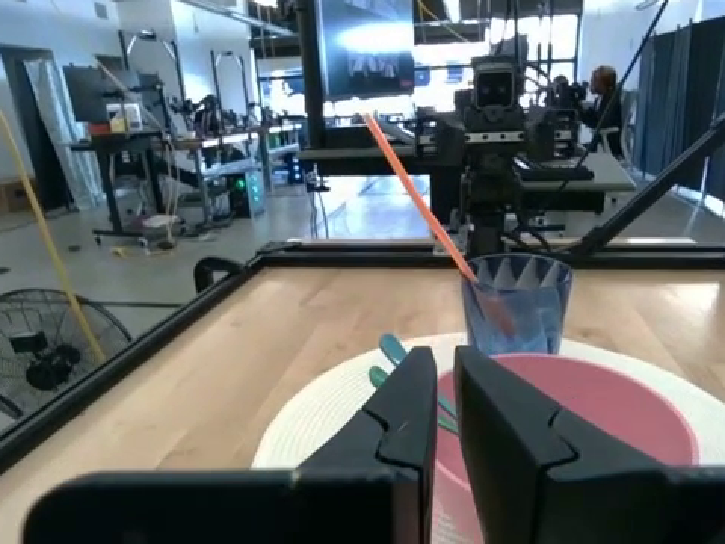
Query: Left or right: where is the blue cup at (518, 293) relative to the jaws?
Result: That's right.
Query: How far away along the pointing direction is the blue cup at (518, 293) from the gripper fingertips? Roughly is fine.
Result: 23 cm from the fingertips.
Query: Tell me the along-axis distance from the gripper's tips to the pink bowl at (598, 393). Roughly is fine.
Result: About 17 cm along the axis.
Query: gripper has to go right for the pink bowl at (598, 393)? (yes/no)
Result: yes
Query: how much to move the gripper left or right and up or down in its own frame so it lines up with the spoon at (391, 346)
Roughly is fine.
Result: Aligning the claw with the spoon at (391, 346) in the gripper's own frame takes 1 cm left and 9 cm down.
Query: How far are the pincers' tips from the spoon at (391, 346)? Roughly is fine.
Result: Something like 20 cm.
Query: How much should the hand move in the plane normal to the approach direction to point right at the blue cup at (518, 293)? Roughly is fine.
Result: The alignment correction needed for the blue cup at (518, 293) in the gripper frame is 8 cm right and 8 cm down.
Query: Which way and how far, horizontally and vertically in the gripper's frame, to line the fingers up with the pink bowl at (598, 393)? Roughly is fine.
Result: Move the gripper 12 cm right and 12 cm down.
